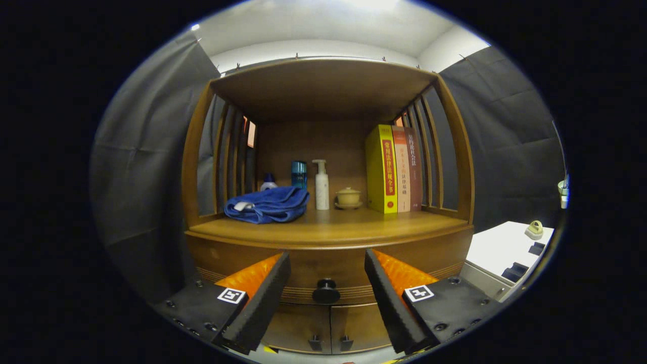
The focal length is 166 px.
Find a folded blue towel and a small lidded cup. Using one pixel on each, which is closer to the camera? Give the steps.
Folded blue towel: pixel (268, 204), depth: about 34.1 cm
Small lidded cup: pixel (349, 197), depth: about 50.6 cm
Depths: 34.1 < 50.6
Closer to the camera: folded blue towel
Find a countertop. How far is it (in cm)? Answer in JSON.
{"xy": [334, 227], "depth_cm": 30.9}
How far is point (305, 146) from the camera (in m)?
0.604
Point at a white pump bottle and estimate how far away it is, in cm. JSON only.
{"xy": [321, 186], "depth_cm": 55.4}
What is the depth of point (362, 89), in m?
0.377
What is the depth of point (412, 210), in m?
0.421
